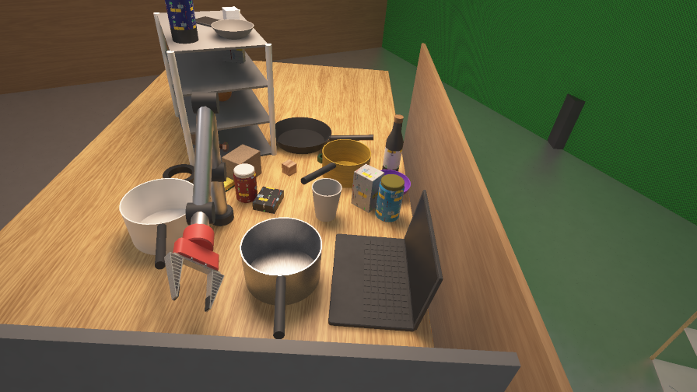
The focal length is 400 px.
* **straight-line distance the block at column 230, row 13 to the jar at column 390, row 197:** 0.87 meters.
* **the block at column 230, row 13 depth value:** 1.40 meters.
* **depth order the jar at column 390, row 197 vs point column 407, row 305 - farther:** The jar at column 390, row 197.
* **depth difference (point column 530, row 216 farther than point column 320, row 148):** 1.12 meters.
* **point column 137, row 191 or point column 429, row 274 in front:** Point column 429, row 274.
